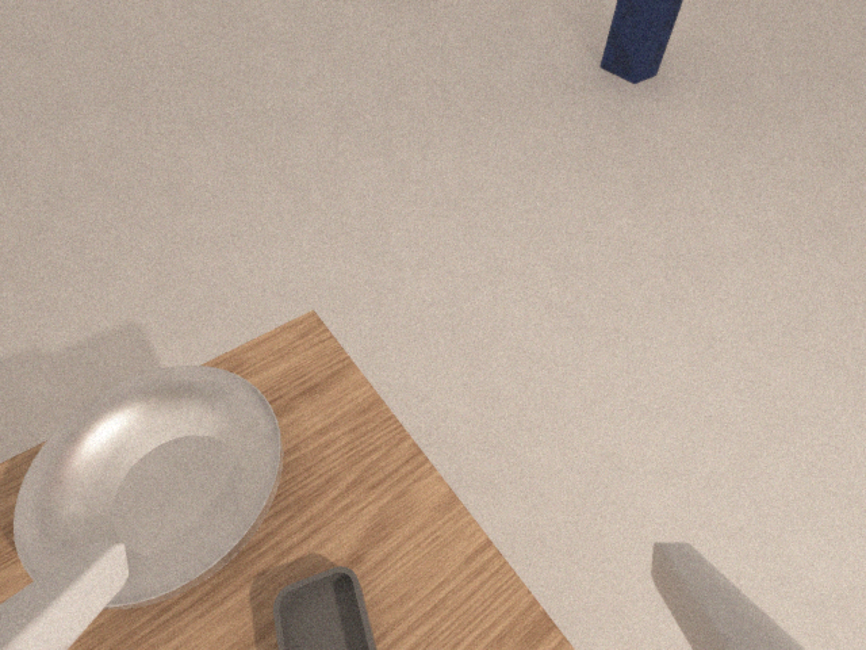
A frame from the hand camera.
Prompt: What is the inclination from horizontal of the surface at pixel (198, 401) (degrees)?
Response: 38

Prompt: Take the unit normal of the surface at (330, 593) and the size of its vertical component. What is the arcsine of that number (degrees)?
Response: 89

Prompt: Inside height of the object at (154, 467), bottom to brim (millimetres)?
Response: 43

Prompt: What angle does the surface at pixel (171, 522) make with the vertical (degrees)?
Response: 90

